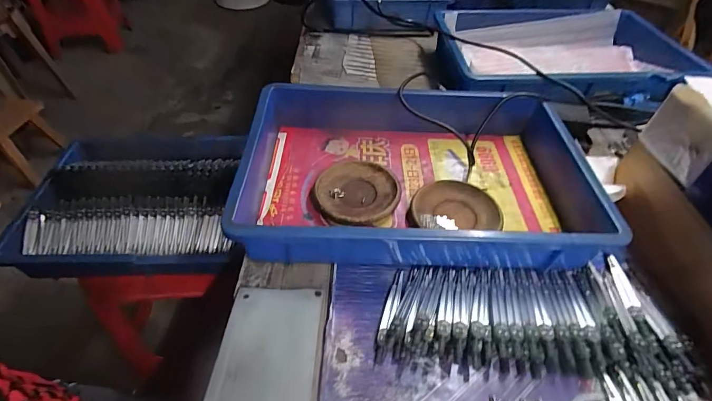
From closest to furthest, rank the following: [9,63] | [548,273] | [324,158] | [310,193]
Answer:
[548,273], [310,193], [324,158], [9,63]

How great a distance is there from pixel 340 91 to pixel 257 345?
37.6 cm

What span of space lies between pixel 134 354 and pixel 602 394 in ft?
2.469

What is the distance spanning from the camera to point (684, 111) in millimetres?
402

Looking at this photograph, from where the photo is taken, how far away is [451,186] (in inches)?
20.26

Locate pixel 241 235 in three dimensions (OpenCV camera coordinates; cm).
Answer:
(-11.6, 3.6, 38.0)

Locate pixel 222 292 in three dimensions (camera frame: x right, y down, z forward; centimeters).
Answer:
(-36.8, 25.2, 103.1)

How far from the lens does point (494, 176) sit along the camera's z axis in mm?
551

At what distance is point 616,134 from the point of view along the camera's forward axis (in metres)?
0.605

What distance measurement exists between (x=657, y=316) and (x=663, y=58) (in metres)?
0.610

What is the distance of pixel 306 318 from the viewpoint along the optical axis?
392mm

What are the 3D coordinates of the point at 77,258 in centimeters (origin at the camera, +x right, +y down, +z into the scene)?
(-40.2, 8.3, 54.1)

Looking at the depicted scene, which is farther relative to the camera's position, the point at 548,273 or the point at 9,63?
the point at 9,63

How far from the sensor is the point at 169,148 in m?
0.752

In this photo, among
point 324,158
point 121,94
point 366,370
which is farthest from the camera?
point 121,94

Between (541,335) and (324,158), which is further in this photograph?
(324,158)

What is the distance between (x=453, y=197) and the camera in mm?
506

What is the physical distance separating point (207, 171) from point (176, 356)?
0.597m

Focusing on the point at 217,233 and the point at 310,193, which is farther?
the point at 217,233

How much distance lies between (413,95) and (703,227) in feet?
1.247

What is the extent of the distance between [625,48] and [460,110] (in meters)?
0.475

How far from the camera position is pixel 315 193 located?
50.0cm

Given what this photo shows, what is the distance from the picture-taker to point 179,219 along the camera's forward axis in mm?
605
